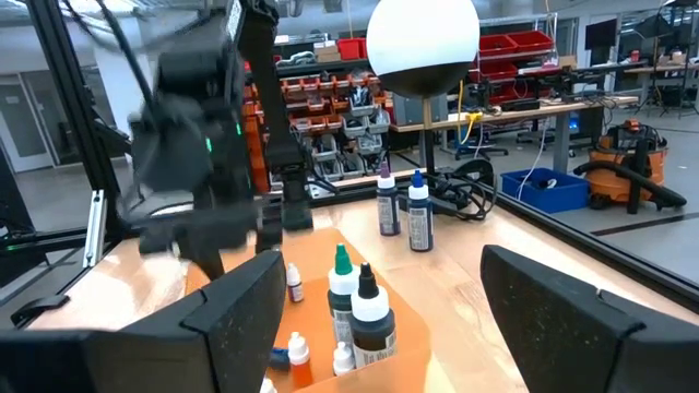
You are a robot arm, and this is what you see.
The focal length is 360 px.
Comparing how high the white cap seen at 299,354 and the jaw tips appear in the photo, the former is lower.
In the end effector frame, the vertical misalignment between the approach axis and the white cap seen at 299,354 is 17 cm down.
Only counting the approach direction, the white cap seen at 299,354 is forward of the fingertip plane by 14 cm.
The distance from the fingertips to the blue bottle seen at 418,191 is 39 cm.
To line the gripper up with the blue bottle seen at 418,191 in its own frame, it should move 8 cm to the right and 11 cm down.
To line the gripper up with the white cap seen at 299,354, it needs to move 5 cm to the left.
